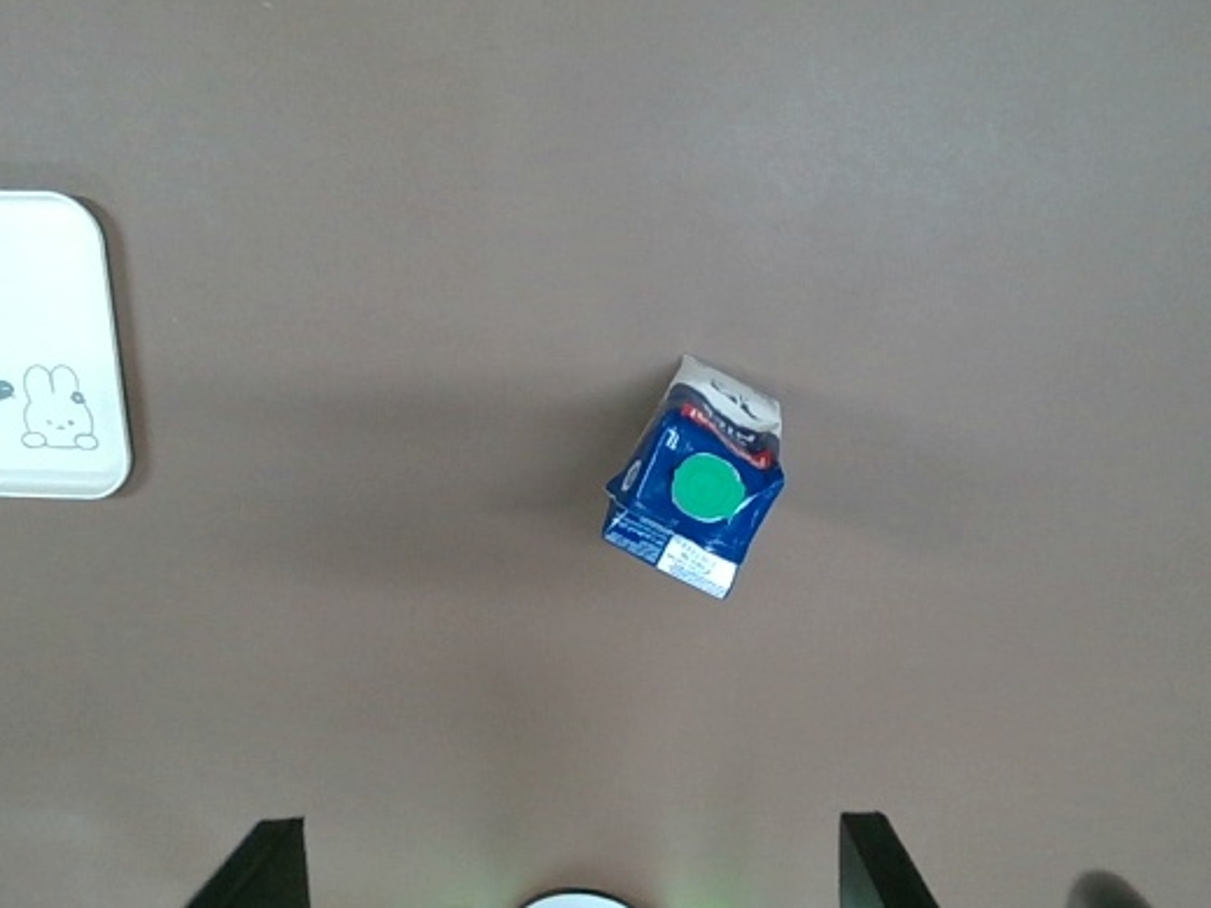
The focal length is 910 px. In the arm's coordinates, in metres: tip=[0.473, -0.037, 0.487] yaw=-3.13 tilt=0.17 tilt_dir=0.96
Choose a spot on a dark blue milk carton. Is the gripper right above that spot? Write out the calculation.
Dark blue milk carton: pixel (698, 486)
Spot straight below the gripper: (663, 471)
Gap right in the image ≈ 0.018 m
Gap up in the image ≈ -0.006 m
Image right, in the arm's axes = (cos(yaw), sin(yaw)) = (cos(-3.13), sin(-3.13)) = (-1.000, -0.012)
Image up, in the arm's axes = (-sin(yaw), cos(yaw)) = (0.012, -1.000)
Move = gap right · image right + gap up · image up = 0.018 · (-1.000, -0.012) + (-0.006) · (0.012, -1.000) = (-0.018, 0.006) m
Goal = tip + move = (0.473, -0.037) + (-0.018, 0.006) = (0.455, -0.031) m
Distance to move = √((-0.018)² + 0.006²) = 0.019 m
Lined up (within 0.02 m)? 0.019 < 0.02, so yes
